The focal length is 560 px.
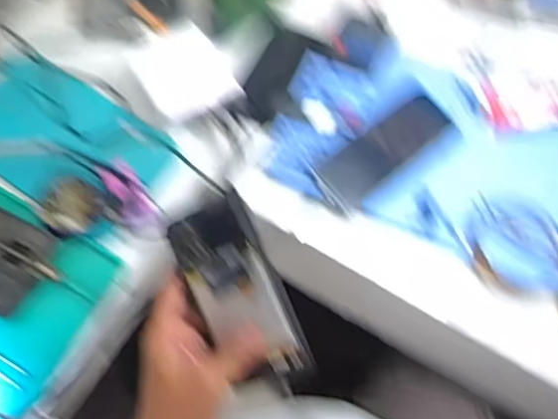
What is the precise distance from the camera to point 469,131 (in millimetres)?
651

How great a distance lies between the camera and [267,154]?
1.927 ft

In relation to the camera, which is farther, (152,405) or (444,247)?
(444,247)

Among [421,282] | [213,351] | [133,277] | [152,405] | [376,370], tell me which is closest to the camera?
[152,405]

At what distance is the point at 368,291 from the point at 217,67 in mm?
280

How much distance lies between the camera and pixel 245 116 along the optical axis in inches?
22.96

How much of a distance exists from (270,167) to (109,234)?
178 millimetres

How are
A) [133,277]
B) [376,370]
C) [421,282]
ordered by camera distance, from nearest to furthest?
[133,277] → [421,282] → [376,370]

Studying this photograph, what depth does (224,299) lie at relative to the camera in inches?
17.75

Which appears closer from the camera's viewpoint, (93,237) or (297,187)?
(93,237)

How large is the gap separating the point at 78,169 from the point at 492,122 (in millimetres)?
436

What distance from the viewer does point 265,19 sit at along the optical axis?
661 mm

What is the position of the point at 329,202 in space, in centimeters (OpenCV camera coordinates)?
(4.8, -0.7, 58.0)

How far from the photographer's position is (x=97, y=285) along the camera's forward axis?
0.504m

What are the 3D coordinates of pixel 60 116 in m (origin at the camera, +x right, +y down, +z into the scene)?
(-0.233, -0.099, 0.568)

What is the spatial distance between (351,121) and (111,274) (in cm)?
29.9

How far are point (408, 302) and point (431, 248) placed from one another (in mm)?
59

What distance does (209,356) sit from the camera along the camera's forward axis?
45.5cm

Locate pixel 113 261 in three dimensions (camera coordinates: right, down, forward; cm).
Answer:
(-15.7, 4.9, 51.2)

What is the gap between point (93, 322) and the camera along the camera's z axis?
0.494 meters

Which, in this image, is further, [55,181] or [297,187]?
[297,187]

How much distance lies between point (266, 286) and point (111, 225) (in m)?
0.173

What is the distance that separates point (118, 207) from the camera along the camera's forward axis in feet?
1.734
